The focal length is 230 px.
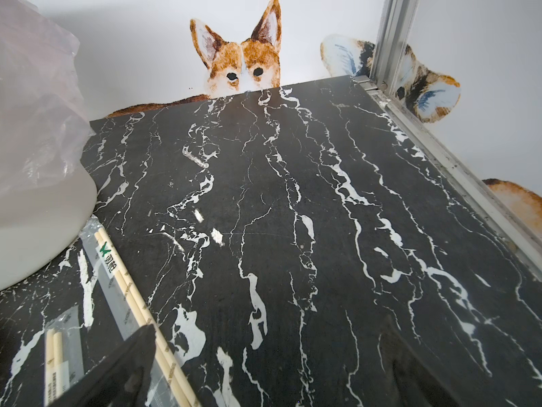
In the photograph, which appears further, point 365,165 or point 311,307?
point 365,165

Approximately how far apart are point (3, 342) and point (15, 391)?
4.4cm

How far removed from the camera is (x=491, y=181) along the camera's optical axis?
27.6cm

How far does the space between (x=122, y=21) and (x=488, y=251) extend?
20.51 inches

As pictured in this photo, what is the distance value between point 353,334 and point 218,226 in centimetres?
14.1

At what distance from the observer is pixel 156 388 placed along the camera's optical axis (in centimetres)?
6.7

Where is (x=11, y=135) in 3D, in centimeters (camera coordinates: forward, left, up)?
(14.7, 17.0, 4.1)

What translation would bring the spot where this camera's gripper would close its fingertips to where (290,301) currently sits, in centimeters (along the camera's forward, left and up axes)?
(7.9, -1.1, -1.7)

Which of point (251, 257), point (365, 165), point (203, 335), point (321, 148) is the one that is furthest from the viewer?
point (321, 148)

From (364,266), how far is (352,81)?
0.322 meters

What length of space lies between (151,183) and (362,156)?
252 millimetres

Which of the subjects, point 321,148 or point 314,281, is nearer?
point 314,281

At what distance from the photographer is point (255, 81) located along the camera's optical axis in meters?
0.423

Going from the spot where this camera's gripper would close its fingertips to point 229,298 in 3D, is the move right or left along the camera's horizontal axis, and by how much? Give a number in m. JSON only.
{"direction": "left", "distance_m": 0.037}

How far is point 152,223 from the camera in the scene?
0.232m

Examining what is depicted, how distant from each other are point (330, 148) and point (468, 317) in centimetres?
19.7

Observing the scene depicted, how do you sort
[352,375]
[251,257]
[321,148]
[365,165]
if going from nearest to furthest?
[352,375] → [251,257] → [365,165] → [321,148]

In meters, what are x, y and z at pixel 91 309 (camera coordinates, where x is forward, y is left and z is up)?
(0.181, 0.145, -0.080)

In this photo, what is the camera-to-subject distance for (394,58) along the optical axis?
40.1 cm

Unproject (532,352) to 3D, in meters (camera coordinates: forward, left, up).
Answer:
(0.143, -0.162, -0.086)

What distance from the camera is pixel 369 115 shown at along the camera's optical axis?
1.058ft

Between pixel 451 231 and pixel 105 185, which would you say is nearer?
pixel 451 231

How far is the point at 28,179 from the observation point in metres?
0.162

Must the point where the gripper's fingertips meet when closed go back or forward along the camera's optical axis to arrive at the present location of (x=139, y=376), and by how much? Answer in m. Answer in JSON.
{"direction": "back", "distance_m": 0.020}

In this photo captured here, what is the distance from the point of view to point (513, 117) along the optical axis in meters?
0.247

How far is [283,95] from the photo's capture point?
37.8 centimetres

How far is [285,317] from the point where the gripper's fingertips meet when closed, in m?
0.077
